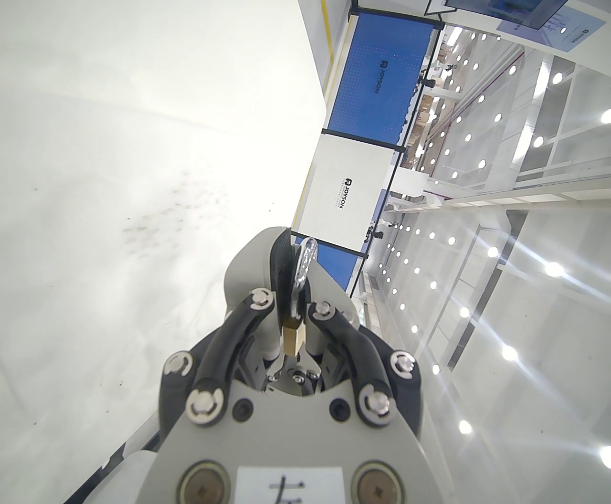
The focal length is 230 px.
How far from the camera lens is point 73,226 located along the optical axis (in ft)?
0.44

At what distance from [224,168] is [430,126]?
41.565 ft

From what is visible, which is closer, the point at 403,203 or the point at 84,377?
the point at 84,377

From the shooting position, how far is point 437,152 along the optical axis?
32.923 feet

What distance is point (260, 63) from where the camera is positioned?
0.25 m

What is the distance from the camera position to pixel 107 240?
6.22 inches

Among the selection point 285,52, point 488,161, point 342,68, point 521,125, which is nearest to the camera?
point 285,52

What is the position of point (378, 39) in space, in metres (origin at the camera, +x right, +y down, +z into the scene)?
(0.944, -2.471, 2.486)

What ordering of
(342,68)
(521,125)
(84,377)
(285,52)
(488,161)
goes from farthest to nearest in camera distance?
1. (488,161)
2. (521,125)
3. (342,68)
4. (285,52)
5. (84,377)

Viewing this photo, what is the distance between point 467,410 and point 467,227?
6.32 m

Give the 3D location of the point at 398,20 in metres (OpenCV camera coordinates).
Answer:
(1.160, -2.643, 2.383)

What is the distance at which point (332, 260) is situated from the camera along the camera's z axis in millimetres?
3252

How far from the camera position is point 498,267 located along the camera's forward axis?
735.6cm

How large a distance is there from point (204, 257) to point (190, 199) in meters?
0.09

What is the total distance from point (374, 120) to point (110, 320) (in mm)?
3191

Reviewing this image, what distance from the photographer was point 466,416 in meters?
6.50

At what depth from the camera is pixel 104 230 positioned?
0.505 feet

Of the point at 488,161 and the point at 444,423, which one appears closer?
the point at 444,423

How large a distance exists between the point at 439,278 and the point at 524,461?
235.39 inches

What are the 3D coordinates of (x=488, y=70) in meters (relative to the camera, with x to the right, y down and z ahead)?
(7.066, -6.716, 7.623)

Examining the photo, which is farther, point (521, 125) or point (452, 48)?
point (452, 48)

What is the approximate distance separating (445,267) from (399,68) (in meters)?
8.56

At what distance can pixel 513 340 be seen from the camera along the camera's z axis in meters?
6.14
